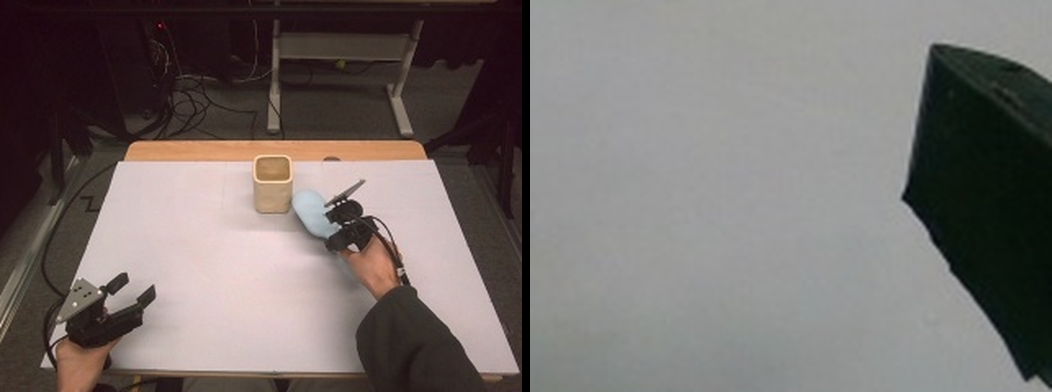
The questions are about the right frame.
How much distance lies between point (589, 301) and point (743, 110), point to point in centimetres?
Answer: 7.8 centimetres.
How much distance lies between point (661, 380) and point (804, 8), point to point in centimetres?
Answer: 15.2 centimetres.
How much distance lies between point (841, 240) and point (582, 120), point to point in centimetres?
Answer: 7.0 centimetres.
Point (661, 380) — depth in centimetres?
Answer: 14.0 centimetres.
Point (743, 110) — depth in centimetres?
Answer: 20.4 centimetres.
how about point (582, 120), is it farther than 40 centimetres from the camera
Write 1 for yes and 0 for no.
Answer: 0
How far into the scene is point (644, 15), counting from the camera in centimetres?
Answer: 22.2 centimetres.
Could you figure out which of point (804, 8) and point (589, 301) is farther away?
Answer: Point (804, 8).
